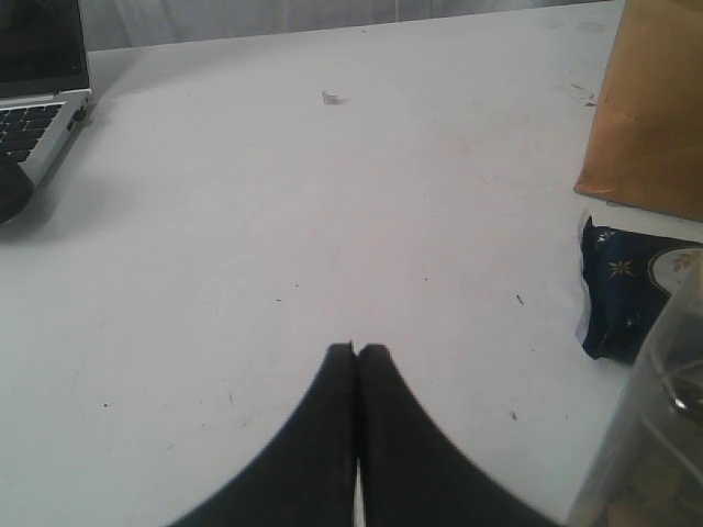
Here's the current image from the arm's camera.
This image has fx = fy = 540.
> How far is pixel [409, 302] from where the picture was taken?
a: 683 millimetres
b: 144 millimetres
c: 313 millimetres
c
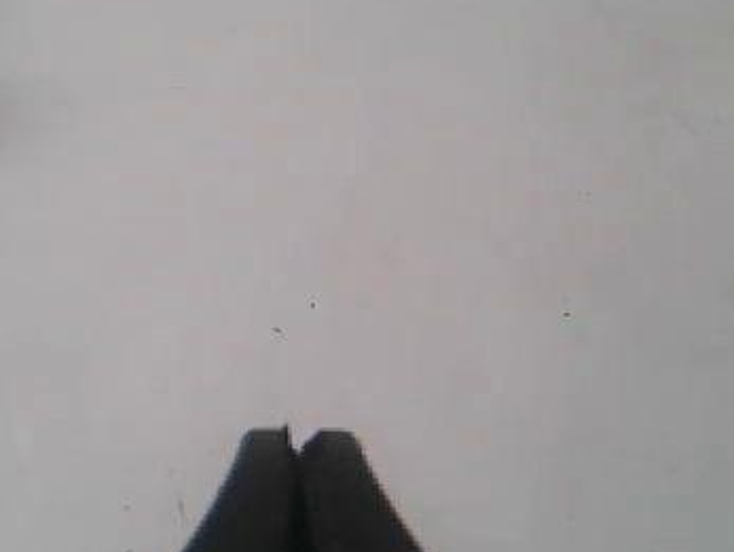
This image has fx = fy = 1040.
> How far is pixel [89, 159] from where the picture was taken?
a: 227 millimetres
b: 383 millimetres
b
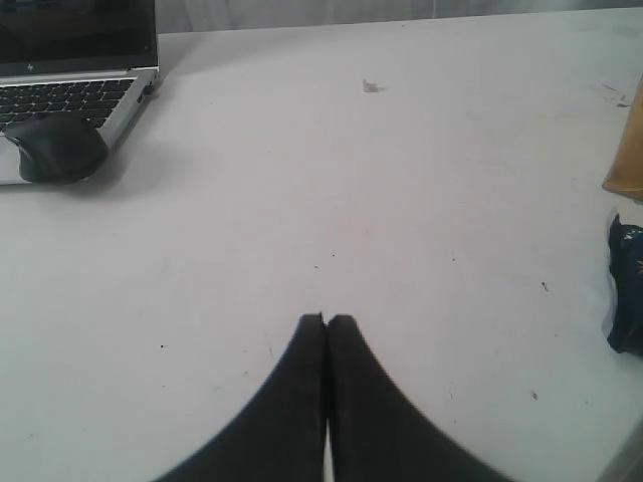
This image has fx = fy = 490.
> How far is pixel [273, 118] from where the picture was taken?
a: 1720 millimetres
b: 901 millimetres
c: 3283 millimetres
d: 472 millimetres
d
